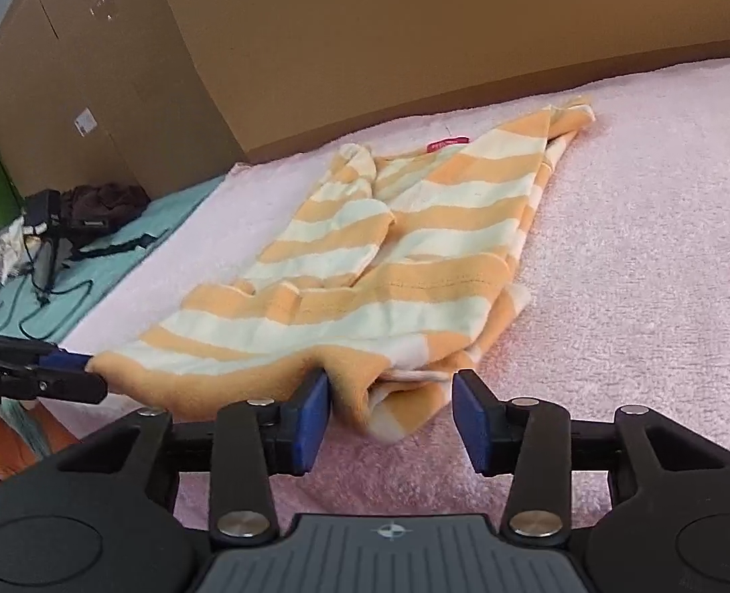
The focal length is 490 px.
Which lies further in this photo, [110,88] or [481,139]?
[110,88]

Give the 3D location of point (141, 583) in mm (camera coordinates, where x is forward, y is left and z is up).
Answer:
(47, 26, -34)

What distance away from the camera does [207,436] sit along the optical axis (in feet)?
0.284

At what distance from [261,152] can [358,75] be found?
0.644 ft

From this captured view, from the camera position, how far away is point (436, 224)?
0.939 ft

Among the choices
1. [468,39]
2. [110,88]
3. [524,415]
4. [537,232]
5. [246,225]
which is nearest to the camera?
[524,415]

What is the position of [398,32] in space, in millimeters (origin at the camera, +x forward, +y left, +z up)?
(461, -32, 271)

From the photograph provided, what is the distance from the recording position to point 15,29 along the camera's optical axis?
2.363 feet

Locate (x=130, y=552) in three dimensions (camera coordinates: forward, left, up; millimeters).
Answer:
(51, 30, -32)

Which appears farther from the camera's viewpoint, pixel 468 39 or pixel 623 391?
pixel 468 39

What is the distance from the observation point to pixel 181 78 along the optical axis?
66.0 centimetres

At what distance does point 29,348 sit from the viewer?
0.303m

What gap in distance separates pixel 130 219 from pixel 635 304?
87.9 centimetres

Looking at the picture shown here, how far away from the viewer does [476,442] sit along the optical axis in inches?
3.91

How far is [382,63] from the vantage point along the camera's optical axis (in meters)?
0.496

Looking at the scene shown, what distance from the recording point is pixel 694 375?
15.9 centimetres

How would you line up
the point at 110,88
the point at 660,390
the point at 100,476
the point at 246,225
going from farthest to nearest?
1. the point at 110,88
2. the point at 246,225
3. the point at 660,390
4. the point at 100,476

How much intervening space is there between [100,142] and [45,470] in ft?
3.150

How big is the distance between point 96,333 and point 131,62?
18.65 inches

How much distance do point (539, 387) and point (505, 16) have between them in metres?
0.376

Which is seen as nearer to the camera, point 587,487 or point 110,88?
point 587,487

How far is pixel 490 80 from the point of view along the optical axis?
0.465 meters

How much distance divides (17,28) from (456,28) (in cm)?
88.8
